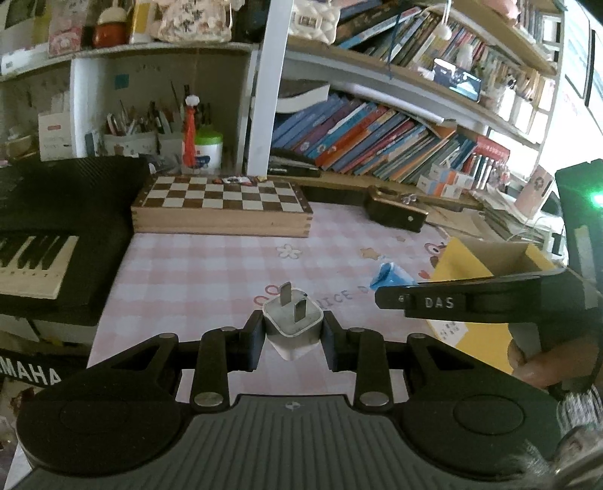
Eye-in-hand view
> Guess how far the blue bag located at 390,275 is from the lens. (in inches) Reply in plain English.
Measured from the camera, the blue bag located at 390,275 is 9.1 in away.
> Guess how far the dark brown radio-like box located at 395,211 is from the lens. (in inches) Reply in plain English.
Measured from the camera, the dark brown radio-like box located at 395,211 is 21.5 in away.
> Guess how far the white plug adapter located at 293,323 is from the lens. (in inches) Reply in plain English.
Measured from the camera, the white plug adapter located at 293,323 is 5.3 in away.
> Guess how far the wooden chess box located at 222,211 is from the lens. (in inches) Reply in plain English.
Measured from the camera, the wooden chess box located at 222,211 is 16.3 in away.
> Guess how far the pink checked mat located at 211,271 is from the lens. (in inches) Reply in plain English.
Measured from the camera, the pink checked mat located at 211,271 is 14.3 in away.
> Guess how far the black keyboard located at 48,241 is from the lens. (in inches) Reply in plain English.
Measured from the camera, the black keyboard located at 48,241 is 12.1 in away.
